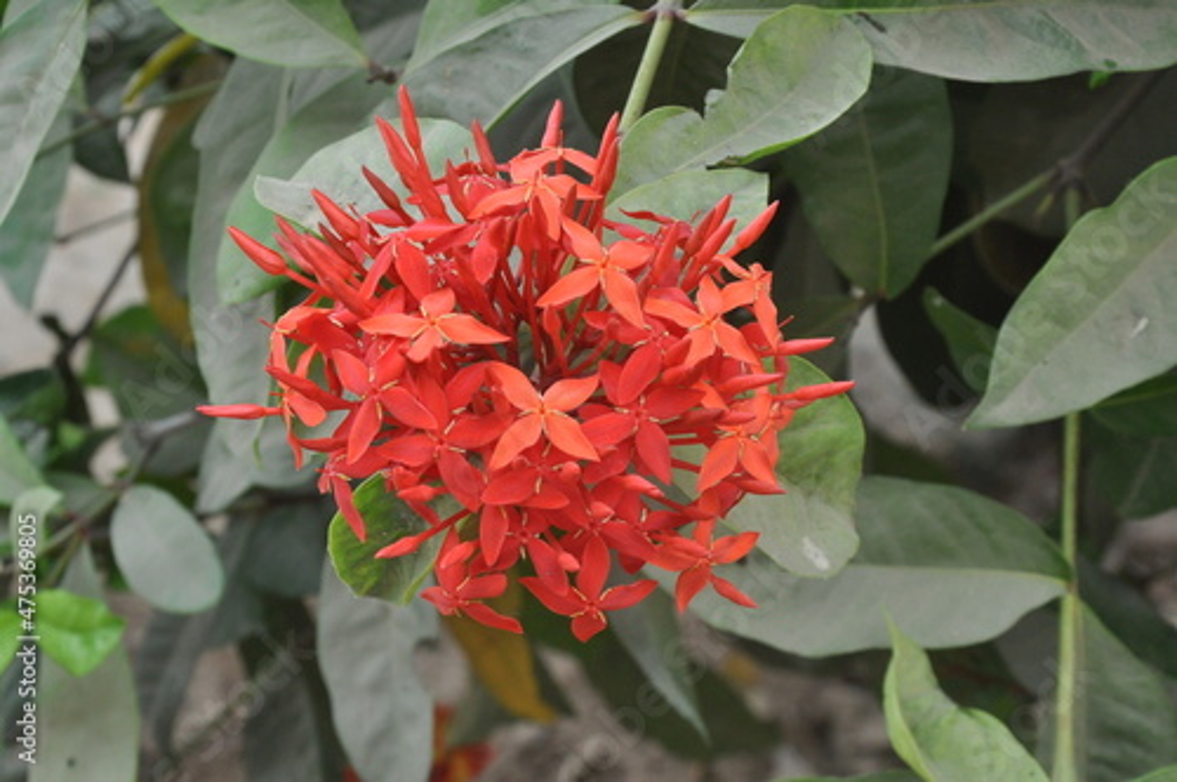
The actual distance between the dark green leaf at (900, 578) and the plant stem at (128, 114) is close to one hundred ninety-nine millimetres.
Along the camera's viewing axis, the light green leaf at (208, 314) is three hundred sixty-five millimetres out.
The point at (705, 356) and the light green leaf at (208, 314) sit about one hundred nine millimetres from each other.
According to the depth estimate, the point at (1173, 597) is six hundred seventeen millimetres from the camera.
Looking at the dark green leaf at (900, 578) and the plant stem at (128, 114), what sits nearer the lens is the dark green leaf.
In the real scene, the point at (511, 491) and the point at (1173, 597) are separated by three hundred seventy-five millimetres, point to point.
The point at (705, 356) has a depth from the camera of two hundred ninety-one millimetres.
